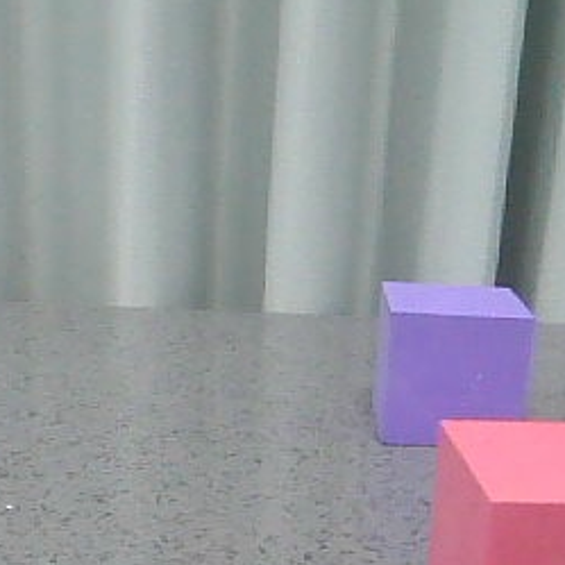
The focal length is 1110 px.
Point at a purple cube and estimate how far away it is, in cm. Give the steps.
Position in the image: (454, 343)
Endpoints: (378, 362), (530, 370)
Size in the image = sqrt((530 - 378)^2 + (370 - 362)^2) = 152 px
Actual size: about 6.5 cm
Depth = focal length * actual size / size in the image = 1110 * 6.5 / 152 = 47.5 cm
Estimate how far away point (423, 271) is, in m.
0.725
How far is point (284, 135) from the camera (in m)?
0.682
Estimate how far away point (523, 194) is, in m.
0.721
